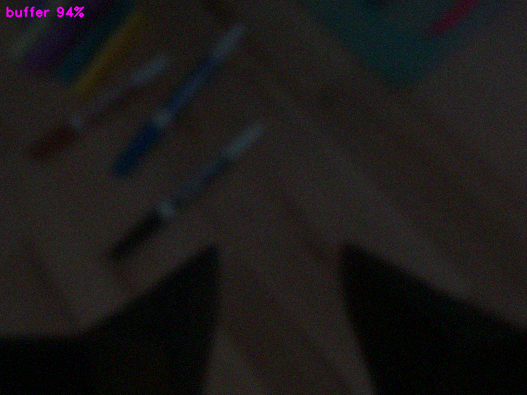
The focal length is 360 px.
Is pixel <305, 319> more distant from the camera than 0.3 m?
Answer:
nope
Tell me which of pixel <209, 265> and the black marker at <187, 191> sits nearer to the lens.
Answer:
pixel <209, 265>
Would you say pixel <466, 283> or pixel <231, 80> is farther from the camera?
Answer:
pixel <231, 80>
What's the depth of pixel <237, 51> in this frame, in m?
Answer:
0.245 m
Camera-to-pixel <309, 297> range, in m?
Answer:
0.215 m
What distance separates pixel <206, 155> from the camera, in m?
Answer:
0.243 m
